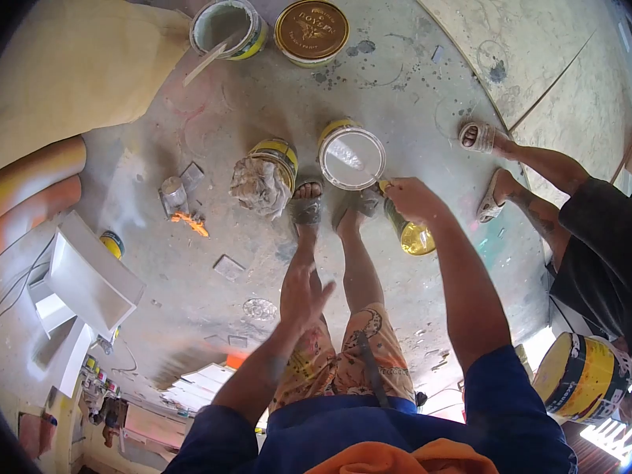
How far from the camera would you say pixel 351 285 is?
0.690 metres

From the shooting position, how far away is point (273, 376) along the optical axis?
36.0cm

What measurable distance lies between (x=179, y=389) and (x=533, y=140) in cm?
302.4

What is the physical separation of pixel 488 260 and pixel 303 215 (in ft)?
3.471

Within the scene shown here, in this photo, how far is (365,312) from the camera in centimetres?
56.5

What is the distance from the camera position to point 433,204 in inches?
13.10

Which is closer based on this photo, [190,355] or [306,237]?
[306,237]

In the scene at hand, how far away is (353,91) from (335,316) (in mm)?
1016

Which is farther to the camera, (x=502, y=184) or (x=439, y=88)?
(x=502, y=184)

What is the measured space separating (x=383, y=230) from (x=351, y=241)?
9.75 inches

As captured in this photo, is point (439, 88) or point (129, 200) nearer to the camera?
point (439, 88)

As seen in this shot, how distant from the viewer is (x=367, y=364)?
1.516ft

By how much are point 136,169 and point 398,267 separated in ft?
3.933

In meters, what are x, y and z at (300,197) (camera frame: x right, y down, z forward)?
(-0.053, -0.132, 0.804)

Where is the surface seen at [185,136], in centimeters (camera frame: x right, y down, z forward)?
(-44.4, -33.4, 68.4)

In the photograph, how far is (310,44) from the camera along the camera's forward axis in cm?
39.5

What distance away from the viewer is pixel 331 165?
2.064 ft

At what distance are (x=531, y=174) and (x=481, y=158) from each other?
1.051ft

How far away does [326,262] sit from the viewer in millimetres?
1025

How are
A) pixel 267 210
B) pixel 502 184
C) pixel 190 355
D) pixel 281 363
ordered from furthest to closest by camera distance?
1. pixel 190 355
2. pixel 502 184
3. pixel 267 210
4. pixel 281 363

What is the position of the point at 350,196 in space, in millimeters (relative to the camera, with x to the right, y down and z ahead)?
(115, -136, 804)

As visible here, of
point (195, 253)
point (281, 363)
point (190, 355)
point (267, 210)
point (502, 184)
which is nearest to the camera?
point (281, 363)

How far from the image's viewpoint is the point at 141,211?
81.1cm
